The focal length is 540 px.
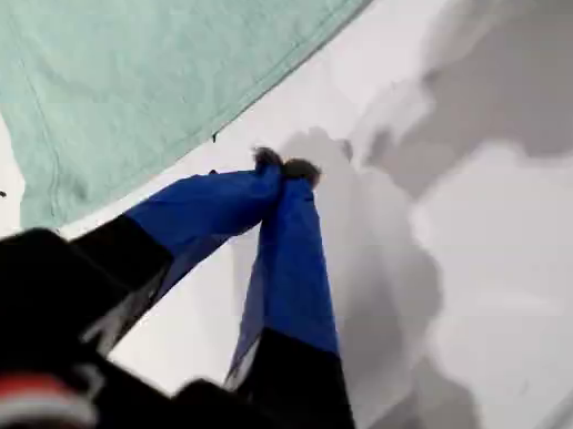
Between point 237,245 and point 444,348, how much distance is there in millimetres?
79

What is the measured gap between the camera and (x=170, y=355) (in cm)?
21.6

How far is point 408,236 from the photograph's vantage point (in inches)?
7.05

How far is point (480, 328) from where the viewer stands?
174 millimetres

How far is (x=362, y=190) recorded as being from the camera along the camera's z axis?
0.183 metres

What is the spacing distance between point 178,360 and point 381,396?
8.0cm

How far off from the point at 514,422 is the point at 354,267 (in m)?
0.068

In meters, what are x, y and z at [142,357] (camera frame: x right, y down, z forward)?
(-0.059, 0.059, 0.223)

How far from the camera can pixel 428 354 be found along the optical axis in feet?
0.593

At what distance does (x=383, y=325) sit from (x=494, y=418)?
43mm

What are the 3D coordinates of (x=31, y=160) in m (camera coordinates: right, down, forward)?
(-0.120, -0.026, 0.253)

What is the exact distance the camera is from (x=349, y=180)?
0.185m

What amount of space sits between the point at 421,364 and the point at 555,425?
4.1cm

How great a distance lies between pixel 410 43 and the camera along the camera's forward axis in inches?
6.76

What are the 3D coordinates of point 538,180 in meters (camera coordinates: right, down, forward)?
(0.073, -0.010, 0.162)

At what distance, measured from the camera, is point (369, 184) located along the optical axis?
182 millimetres

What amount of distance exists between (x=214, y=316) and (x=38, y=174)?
11.6 cm

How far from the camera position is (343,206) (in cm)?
18.7
